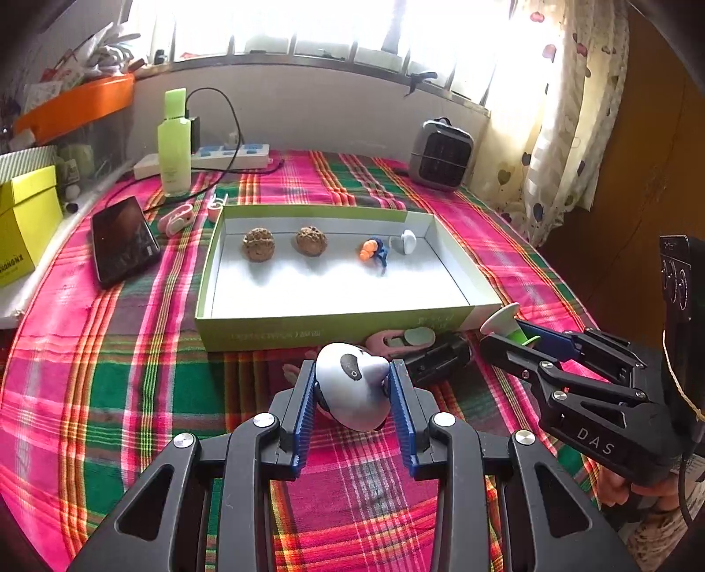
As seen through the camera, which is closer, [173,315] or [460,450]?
[460,450]

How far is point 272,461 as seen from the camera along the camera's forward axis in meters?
0.065

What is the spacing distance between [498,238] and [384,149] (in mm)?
399

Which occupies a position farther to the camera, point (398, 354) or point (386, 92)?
point (386, 92)

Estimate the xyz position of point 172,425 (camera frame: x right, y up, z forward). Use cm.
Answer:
(-11.0, -7.8, 12.6)

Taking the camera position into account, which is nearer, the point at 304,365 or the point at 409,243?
the point at 304,365

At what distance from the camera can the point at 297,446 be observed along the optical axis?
7.1 cm

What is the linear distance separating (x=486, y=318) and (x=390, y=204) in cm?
22.5

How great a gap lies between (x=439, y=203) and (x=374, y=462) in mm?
421

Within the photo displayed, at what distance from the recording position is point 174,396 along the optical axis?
140mm

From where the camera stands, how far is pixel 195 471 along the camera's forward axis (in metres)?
0.056

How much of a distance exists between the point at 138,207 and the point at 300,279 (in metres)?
0.241

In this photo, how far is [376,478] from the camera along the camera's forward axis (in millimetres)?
134

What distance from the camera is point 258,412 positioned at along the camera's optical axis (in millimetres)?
149

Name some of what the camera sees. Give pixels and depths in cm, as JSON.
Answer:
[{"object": "phone", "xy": [124, 240], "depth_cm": 20.8}, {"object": "silver-white panda-faced egg toy", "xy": [353, 386], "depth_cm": 10.6}, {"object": "shallow green-sided box tray", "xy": [308, 332], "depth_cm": 17.4}]

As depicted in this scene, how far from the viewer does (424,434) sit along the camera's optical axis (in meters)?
0.073

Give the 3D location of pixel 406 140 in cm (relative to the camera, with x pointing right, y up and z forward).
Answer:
(14.0, 41.7, 61.4)

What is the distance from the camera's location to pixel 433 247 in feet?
1.014
